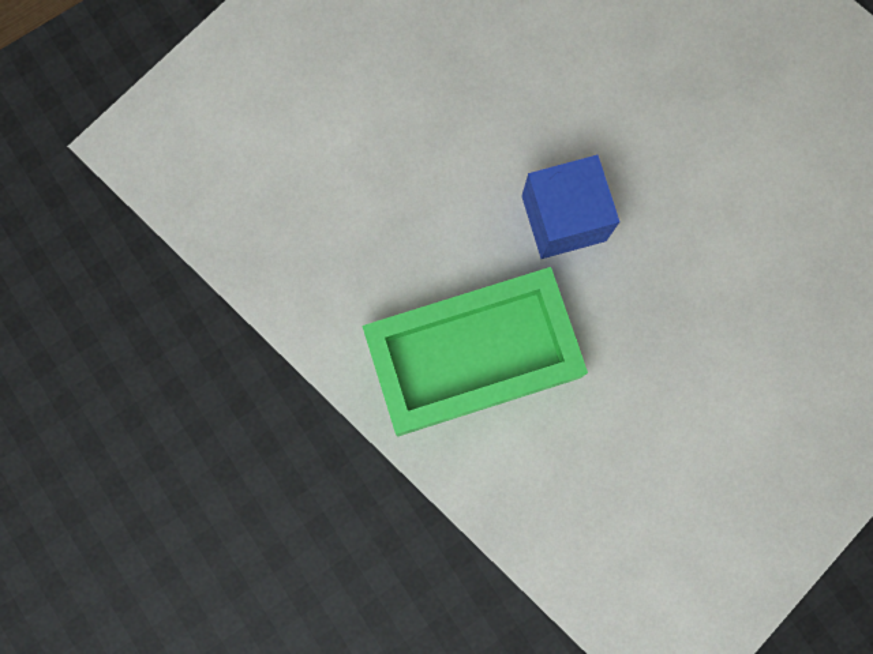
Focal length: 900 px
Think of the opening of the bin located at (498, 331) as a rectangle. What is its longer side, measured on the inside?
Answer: roughly 0.062 meters
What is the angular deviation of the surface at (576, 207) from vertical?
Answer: roughly 90 deg
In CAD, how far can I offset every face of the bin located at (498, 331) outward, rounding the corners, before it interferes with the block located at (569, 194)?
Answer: roughly 0.008 meters
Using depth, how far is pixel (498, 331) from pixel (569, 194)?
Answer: roughly 0.059 meters
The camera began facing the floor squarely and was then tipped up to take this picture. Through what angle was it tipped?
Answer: roughly 10 deg
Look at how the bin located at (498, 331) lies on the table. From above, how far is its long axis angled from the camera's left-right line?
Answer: roughly 18 deg
